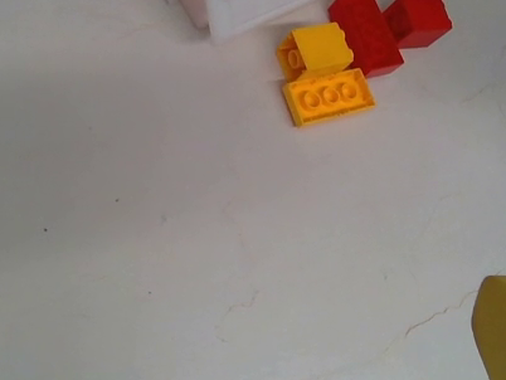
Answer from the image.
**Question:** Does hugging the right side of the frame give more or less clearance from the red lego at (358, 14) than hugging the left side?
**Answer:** Less.

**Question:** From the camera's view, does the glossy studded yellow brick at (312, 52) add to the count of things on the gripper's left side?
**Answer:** No.

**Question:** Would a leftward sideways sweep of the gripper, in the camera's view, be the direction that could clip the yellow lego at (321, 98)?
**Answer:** No.

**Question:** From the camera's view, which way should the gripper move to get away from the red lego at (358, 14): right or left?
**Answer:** Left.

